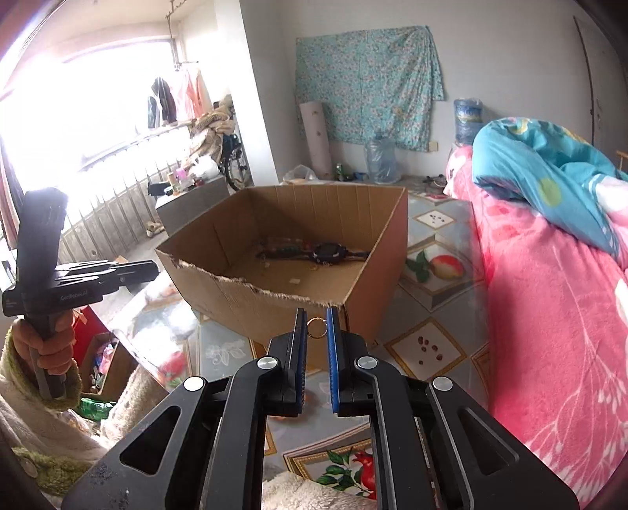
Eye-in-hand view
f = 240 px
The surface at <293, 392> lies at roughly 0.065 metres from the camera.
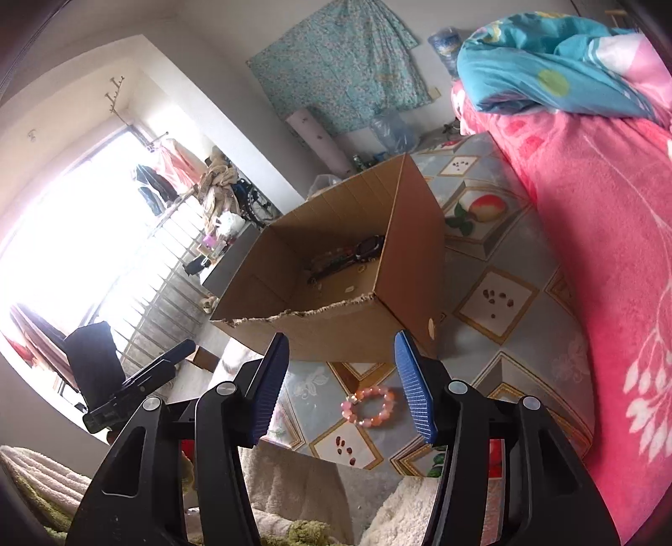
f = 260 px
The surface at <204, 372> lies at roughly 1.550 metres from the camera.
